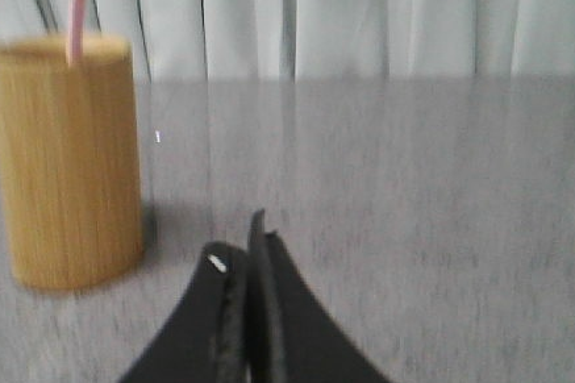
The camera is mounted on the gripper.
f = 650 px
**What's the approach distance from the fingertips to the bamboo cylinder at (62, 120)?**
approx. 21.7 cm

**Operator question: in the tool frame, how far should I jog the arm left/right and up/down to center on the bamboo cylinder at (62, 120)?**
9.3 cm left, then 5.2 cm down

